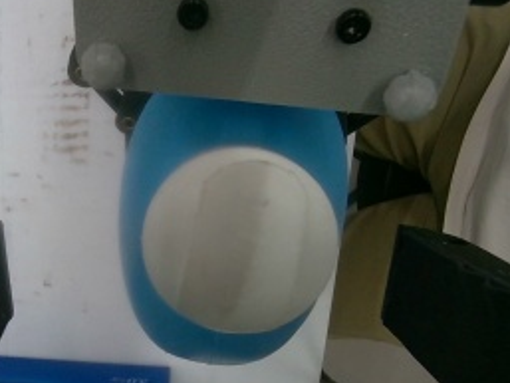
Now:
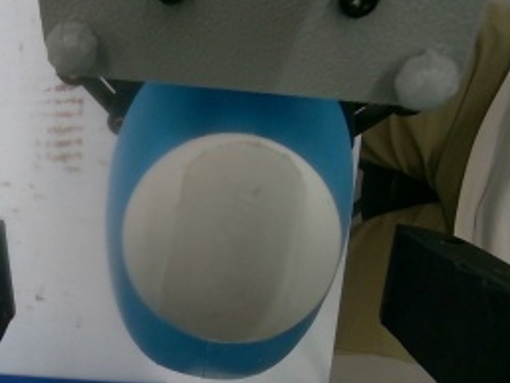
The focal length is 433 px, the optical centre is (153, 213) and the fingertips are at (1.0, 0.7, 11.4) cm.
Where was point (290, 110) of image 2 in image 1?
[294, 122]
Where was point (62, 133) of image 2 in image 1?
[69, 126]
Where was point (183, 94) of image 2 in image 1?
[196, 105]
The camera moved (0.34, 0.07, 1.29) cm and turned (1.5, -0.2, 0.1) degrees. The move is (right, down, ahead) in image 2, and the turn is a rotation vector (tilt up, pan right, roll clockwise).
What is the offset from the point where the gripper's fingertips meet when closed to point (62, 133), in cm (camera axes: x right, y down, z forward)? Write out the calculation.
In image 1: (69, 126)
Lens distortion: small
Corrected for the turn = (69, 126) rotated by (-1.5, 0.2, -0.1) degrees = (71, 138)
Disparity in x = 71 - 62 = 9 px, too small to triangulate
Estimated depth ≈ 35.6 cm
Right of the camera = (x - centre x) · depth / focal length = (62 - 153) · 35.6 / 433 = -7.5 cm
Down from the camera = (y - centre y) · depth / focal length = (133 - 213) · 35.6 / 433 = -6.6 cm
From the fingertips = (right, down, depth) - fingertips = (-7.5, -6.6, 35.6) - (1.0, 0.7, 11.4) = (-8.5, -7.3, 24.2) cm
Would closing now pinch that exact spot? no
